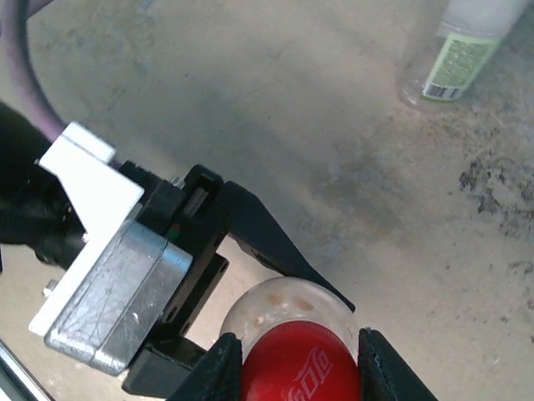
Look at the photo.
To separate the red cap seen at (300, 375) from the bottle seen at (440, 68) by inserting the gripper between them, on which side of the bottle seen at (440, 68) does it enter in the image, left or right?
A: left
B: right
A
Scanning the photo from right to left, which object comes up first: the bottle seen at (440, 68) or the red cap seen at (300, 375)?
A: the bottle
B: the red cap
A
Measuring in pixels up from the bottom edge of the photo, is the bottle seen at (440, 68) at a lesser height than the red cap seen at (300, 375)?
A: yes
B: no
B
